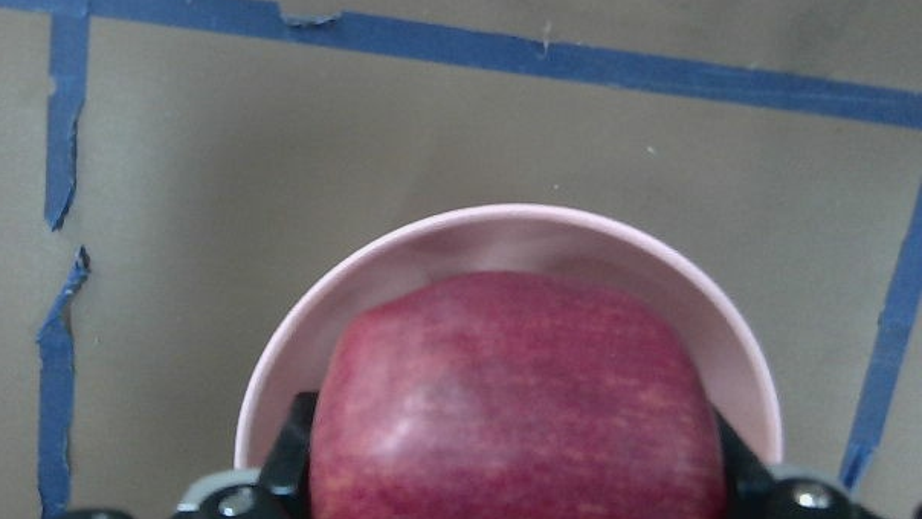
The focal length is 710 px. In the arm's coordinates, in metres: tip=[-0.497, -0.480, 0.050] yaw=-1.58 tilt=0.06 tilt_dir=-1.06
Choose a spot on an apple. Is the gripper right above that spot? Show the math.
Apple: pixel (516, 454)
Where the gripper would land: (497, 427)
Offset right in the image: about -0.001 m
Offset up in the image: about 0.015 m, after correcting for the viewing angle (in raw pixels, the point is below the landing spot)
Image right, in the arm's axes = (cos(yaw), sin(yaw)) = (cos(-1.58), sin(-1.58)) = (-0.009, -1.000)
Image up, in the arm's axes = (-sin(yaw), cos(yaw)) = (1.000, -0.009)
Move = offset right * image right + offset up * image up = -0.001 * (-0.009, -1.000) + 0.015 * (1.000, -0.009) = (0.015, 0.001) m
Target = tip + move = (-0.497, -0.480) + (0.015, 0.001) = (-0.482, -0.479) m
Distance to move = sqrt(0.015^2 + 0.001^2) = 0.015 m
Lined up (within 0.02 m)? 0.015 < 0.02, so yes
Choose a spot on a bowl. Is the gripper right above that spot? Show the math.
Bowl: pixel (522, 237)
Where the gripper would land: (497, 427)
Offset right in the image: about 0.009 m
Offset up in the image: about 0.039 m
Image right, in the arm's axes = (cos(yaw), sin(yaw)) = (cos(-1.58), sin(-1.58)) = (-0.009, -1.000)
Image up, in the arm's axes = (-sin(yaw), cos(yaw)) = (1.000, -0.009)
Move = offset right * image right + offset up * image up = 0.009 * (-0.009, -1.000) + 0.039 * (1.000, -0.009) = (0.039, -0.009) m
Target = tip + move = (-0.497, -0.480) + (0.039, -0.009) = (-0.458, -0.489) m
Distance to move = sqrt(0.039^2 + (-0.009)^2) = 0.040 m
Lined up (within 0.02 m)? 0.040 >= 0.02, so no
